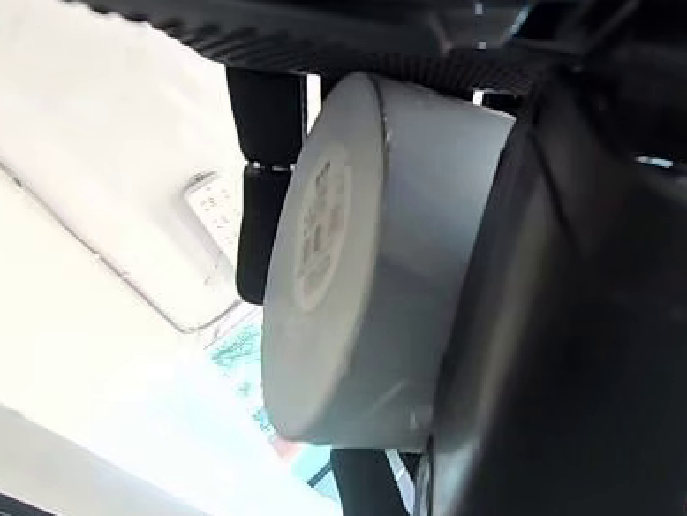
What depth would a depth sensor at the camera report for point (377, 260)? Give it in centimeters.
8.5 cm
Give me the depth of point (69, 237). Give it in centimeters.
89.9 cm
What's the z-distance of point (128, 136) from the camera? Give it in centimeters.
85.7 cm
